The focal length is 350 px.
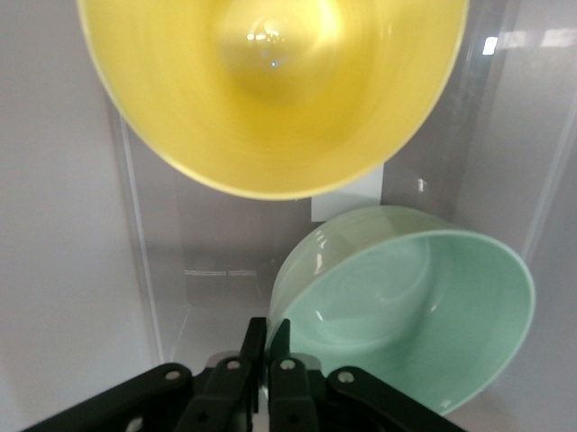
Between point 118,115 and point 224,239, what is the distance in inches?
3.01

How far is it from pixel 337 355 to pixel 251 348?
0.290 feet

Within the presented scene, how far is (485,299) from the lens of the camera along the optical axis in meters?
0.17

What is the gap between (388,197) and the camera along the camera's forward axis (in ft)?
0.58

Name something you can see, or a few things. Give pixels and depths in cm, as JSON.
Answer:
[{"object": "bowl", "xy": [424, 305], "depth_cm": 19.5}]

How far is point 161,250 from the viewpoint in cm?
18.3

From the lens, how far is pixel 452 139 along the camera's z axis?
6.54 inches

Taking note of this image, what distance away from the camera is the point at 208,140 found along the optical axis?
9.9cm

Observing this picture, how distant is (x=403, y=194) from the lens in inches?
6.97

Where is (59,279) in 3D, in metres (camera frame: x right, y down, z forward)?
(-0.124, 0.032, 0.185)

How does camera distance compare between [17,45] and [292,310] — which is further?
[292,310]

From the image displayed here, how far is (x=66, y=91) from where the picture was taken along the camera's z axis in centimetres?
14.7

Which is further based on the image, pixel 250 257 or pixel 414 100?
pixel 250 257

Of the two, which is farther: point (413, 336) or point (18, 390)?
point (18, 390)

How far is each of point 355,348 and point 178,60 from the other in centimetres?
17.5

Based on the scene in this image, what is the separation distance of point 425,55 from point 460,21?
0.01 m

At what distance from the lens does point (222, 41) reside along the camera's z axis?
0.14m

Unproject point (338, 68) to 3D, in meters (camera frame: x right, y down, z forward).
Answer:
(0.019, -0.061, 0.141)
